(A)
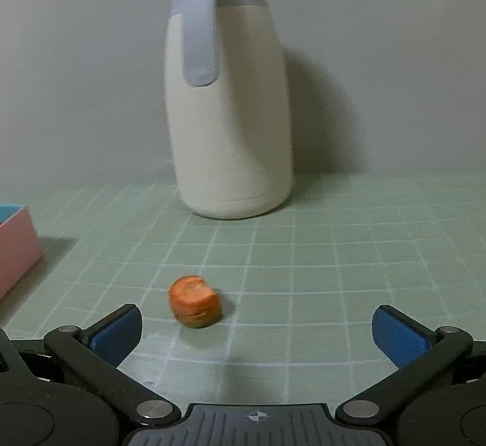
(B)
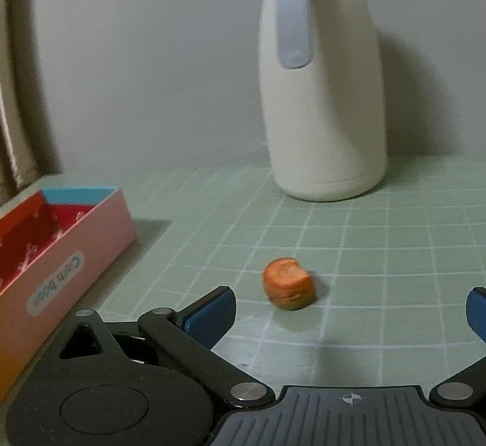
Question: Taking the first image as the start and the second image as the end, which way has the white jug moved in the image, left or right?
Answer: Right

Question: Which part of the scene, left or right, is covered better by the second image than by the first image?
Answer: Left

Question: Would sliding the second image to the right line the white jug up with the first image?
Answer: No

